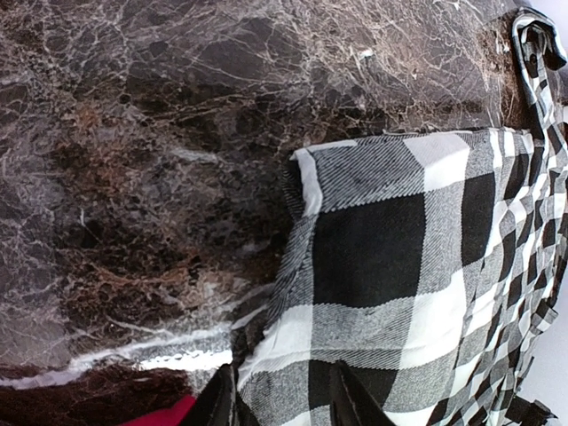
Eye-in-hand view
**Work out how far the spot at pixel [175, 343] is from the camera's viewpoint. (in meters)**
Approximately 0.108 meters.

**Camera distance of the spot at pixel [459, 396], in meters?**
Roughly 0.251 meters.

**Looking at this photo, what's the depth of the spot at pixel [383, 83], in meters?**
It's about 0.136 meters away.

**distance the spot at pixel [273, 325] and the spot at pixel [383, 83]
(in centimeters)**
About 12.2 centimeters.

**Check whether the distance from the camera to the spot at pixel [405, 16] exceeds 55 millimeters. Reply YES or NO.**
YES

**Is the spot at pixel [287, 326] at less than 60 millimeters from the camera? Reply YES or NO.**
NO

